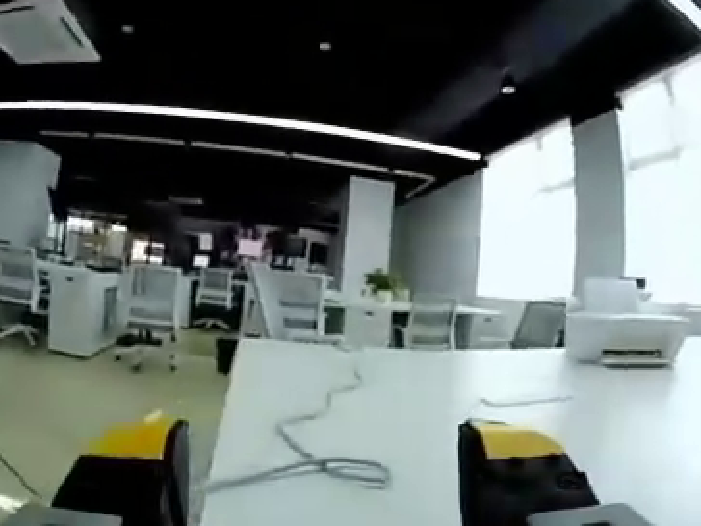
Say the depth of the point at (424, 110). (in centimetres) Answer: 392.6cm
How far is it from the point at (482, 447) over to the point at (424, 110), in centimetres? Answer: 422.1cm
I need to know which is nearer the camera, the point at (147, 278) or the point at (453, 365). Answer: the point at (453, 365)
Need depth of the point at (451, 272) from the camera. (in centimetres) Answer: 551.8cm
